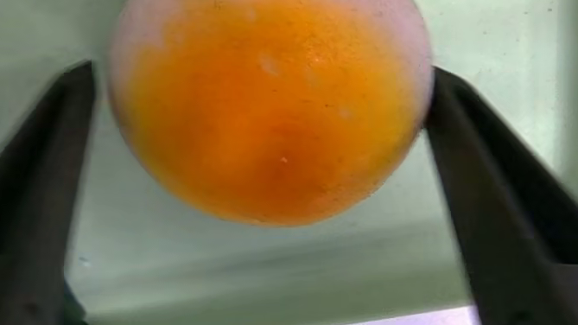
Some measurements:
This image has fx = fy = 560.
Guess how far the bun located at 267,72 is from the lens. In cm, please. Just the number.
9.0
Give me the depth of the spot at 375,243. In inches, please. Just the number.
6.6
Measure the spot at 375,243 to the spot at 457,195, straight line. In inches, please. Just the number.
2.6
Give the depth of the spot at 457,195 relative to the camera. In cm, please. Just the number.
10.4
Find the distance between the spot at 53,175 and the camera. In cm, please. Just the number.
9.0
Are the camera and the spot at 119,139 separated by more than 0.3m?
no
